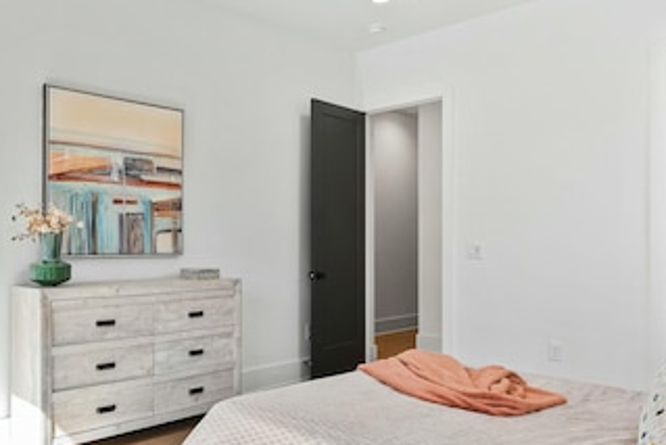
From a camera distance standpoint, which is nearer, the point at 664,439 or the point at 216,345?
the point at 664,439

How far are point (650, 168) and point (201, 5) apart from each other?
3.04 meters

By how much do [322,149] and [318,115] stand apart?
259 mm

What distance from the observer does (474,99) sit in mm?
4917

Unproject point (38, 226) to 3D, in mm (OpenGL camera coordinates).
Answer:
(-1522, -20, -3036)

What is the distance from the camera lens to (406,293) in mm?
8075

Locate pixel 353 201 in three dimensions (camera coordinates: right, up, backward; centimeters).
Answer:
(14, 17, -527)

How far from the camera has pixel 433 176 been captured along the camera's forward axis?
663 centimetres

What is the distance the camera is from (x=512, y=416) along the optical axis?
225 cm

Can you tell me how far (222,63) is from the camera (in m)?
4.43

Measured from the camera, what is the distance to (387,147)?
25.4ft

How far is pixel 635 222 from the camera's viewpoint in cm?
428

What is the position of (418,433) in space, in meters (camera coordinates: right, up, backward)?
(0.24, -0.64, -1.96)

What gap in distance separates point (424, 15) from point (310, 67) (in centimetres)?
95

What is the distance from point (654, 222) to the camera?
4220mm

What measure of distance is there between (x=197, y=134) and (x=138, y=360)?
1.64 m

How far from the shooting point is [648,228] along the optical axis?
13.9ft

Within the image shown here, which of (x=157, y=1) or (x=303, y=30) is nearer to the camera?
(x=157, y=1)

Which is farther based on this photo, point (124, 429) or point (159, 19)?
point (159, 19)

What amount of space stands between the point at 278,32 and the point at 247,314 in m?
2.17

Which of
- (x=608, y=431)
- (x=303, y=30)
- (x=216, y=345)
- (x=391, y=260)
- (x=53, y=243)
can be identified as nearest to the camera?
(x=608, y=431)

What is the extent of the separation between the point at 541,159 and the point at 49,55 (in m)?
3.29

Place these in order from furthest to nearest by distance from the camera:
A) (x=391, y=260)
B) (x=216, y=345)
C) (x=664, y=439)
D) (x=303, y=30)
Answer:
(x=391, y=260) → (x=303, y=30) → (x=216, y=345) → (x=664, y=439)
